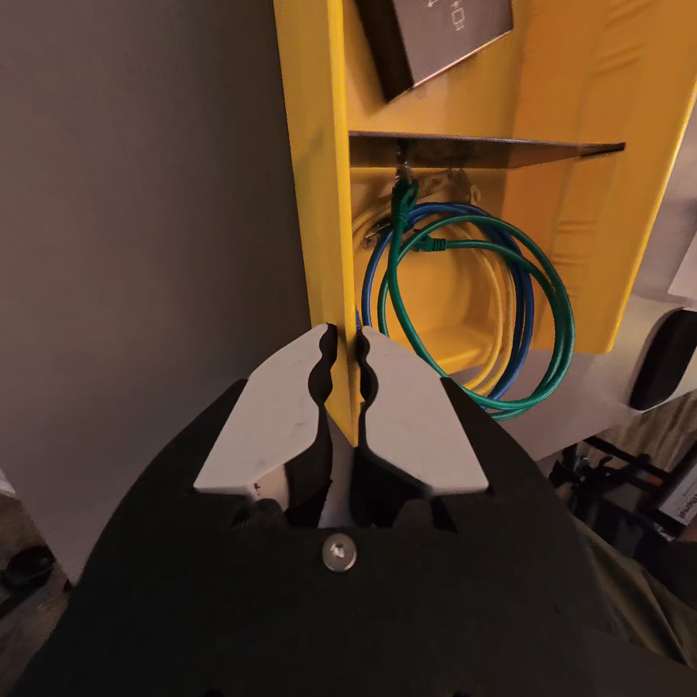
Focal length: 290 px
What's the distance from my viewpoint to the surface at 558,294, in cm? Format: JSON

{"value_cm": 20.5}

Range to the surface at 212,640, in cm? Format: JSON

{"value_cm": 4.1}

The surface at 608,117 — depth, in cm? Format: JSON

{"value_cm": 18.1}

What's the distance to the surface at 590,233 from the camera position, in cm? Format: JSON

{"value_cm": 20.2}

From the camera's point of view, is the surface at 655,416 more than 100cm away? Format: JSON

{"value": true}

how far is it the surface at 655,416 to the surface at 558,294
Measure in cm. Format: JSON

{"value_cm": 357.3}

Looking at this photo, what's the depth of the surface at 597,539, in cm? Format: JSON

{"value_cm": 45.1}

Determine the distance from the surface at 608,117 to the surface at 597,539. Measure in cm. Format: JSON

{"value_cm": 56.1}

